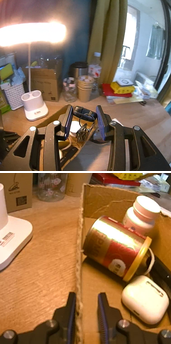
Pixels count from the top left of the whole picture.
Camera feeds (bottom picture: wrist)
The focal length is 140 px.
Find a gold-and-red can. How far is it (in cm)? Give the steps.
Position in the image: (116, 247)
Opposite edges: (88, 231), (141, 262)
Span in the image = √((141 - 88)² + (262 - 231)²) = 61 px
Physical span ≈ 6.2 cm
Distance from the camera = focal length · physical span / span in the image = 140 · 6.2 / 61 = 14.2 cm
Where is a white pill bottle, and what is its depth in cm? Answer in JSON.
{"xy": [143, 213], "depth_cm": 14.6}
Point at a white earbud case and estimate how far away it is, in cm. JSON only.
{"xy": [144, 298], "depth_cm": 12.7}
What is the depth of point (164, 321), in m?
0.134
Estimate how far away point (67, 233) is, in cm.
20.9
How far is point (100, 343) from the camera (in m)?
0.107
